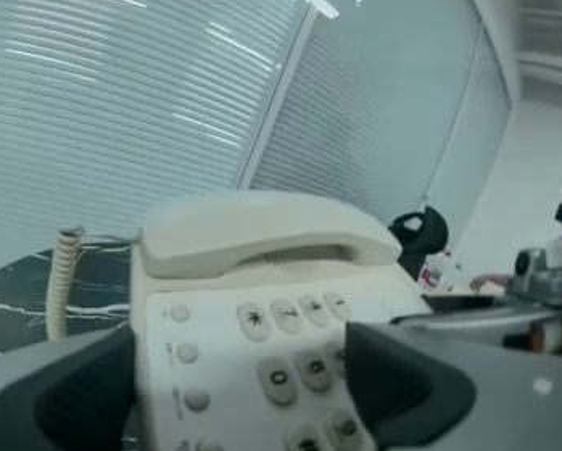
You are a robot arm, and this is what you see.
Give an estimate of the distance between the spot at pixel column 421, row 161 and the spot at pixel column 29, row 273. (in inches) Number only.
60.6
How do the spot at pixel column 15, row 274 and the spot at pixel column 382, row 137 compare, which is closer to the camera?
spot at pixel column 15, row 274
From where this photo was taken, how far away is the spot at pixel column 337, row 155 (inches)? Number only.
34.7
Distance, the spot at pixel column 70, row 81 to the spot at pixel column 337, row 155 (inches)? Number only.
33.9
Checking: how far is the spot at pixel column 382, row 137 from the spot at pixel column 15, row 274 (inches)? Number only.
48.7
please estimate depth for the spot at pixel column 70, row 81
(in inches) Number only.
15.1
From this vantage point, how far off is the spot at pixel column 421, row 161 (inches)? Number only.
46.2
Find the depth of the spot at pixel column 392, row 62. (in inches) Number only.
32.3
